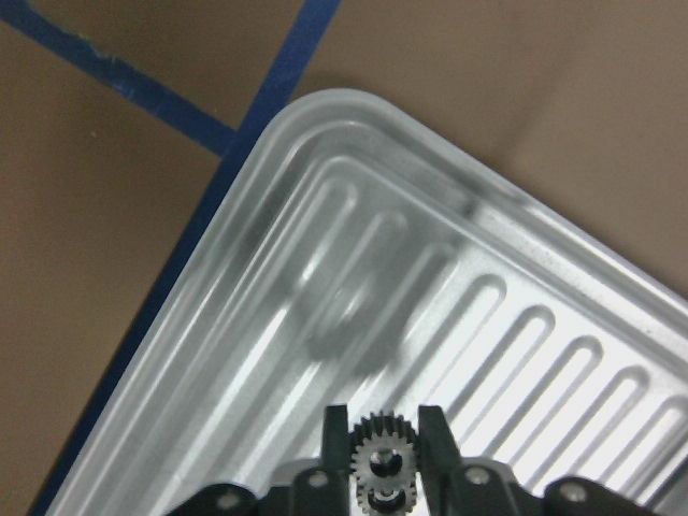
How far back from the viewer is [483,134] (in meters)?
0.166

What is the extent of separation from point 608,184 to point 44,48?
7.64 inches

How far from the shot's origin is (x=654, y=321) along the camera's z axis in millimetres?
175

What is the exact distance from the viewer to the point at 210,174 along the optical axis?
0.172m

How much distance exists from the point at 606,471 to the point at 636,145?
0.120m

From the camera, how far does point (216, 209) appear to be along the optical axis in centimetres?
17.5

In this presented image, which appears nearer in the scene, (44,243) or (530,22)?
(530,22)

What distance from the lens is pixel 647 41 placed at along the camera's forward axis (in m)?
0.158

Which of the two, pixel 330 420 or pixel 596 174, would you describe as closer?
pixel 330 420

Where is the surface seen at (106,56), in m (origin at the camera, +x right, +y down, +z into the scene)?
(-0.079, -0.067, 0.165)

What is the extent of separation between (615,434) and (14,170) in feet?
0.776

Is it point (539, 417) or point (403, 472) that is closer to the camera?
point (403, 472)

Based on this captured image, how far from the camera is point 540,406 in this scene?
7.21 inches

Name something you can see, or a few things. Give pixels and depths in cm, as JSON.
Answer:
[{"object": "ribbed silvery tray", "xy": [324, 215], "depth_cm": 17.2}, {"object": "small toothed steel bearing gear", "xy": [378, 457], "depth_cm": 14.5}]

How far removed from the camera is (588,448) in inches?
7.32

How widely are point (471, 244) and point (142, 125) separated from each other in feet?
0.391

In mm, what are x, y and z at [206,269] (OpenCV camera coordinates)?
(-48, 4, 172)

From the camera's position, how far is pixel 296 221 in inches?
6.78
